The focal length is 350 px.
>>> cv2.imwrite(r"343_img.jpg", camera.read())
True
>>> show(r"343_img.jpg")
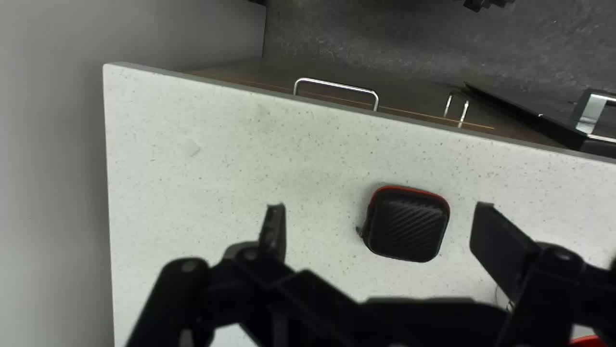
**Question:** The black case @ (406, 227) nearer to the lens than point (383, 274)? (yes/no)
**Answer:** Yes

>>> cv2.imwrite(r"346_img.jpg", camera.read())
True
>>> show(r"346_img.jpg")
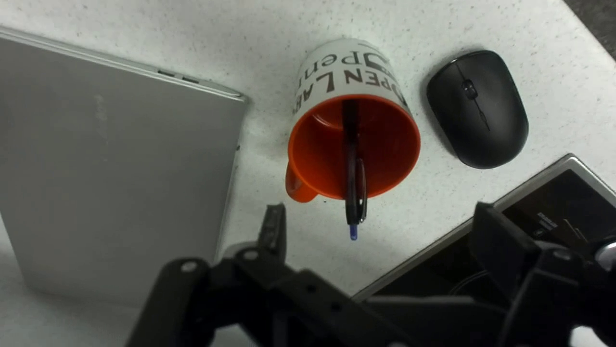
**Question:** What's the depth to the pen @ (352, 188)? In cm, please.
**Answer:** 24.2

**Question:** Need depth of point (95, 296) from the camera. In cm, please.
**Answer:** 48.0

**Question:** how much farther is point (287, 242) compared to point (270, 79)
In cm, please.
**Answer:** 13.1

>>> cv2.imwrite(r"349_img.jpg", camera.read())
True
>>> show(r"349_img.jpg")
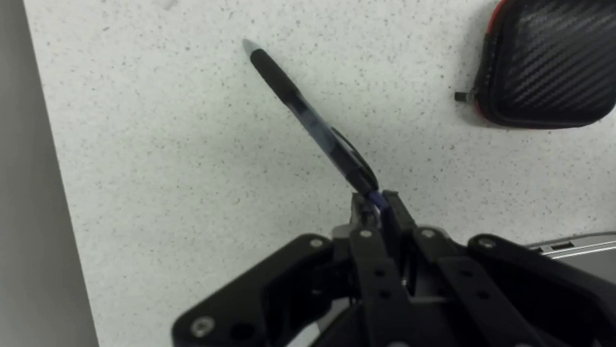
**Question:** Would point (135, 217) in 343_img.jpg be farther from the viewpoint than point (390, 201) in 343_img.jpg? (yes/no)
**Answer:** Yes

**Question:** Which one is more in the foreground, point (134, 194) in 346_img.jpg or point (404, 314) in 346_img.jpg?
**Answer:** point (404, 314) in 346_img.jpg

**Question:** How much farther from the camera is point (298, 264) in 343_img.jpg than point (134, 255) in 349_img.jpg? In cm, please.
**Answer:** 10.0

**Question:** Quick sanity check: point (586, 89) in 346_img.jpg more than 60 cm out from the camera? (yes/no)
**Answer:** No

